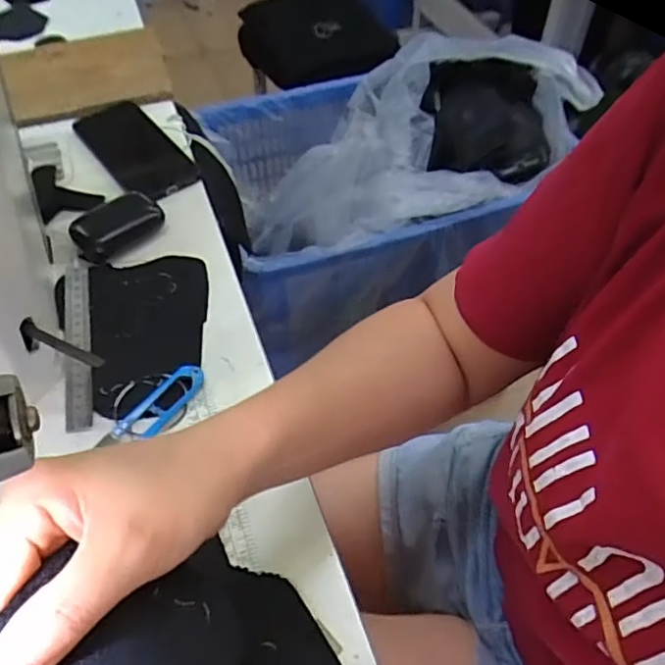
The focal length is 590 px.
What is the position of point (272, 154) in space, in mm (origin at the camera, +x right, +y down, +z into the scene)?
(-132, -389, 1294)

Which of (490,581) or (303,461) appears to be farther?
(490,581)

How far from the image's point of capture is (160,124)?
72.9 centimetres

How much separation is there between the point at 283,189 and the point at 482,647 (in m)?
0.735

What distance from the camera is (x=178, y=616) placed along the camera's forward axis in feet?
0.750

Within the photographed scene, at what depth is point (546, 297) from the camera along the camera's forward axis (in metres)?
0.324

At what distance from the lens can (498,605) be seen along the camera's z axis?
48.6 cm

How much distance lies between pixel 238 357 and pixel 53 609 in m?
0.312

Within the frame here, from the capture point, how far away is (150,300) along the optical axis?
0.525 meters

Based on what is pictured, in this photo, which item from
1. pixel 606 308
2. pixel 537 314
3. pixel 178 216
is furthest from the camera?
pixel 178 216

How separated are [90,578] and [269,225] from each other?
0.881m

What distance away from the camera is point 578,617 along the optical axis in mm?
298

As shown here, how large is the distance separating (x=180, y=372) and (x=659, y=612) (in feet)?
1.145

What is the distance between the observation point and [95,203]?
0.631 metres

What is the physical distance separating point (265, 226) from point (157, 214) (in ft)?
1.511

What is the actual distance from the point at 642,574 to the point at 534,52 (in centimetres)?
68.1

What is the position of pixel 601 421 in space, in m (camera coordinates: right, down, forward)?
(0.125, 0.041, 0.276)

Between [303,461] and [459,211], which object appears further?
[459,211]

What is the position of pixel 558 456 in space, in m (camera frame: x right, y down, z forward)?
(0.112, 0.062, 0.294)

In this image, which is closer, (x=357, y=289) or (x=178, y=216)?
(x=178, y=216)

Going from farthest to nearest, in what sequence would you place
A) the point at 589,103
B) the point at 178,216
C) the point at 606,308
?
the point at 589,103, the point at 178,216, the point at 606,308

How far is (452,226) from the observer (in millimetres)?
882

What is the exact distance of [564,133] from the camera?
0.940 m
